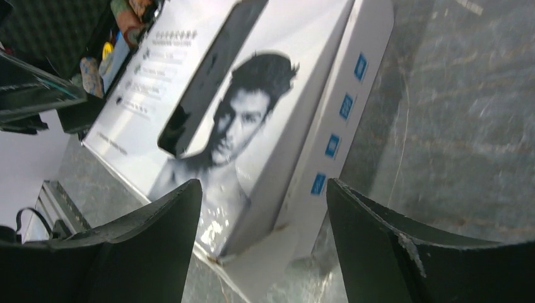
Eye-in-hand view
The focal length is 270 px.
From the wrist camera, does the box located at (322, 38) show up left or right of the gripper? Right.
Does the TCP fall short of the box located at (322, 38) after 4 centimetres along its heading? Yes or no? Yes.
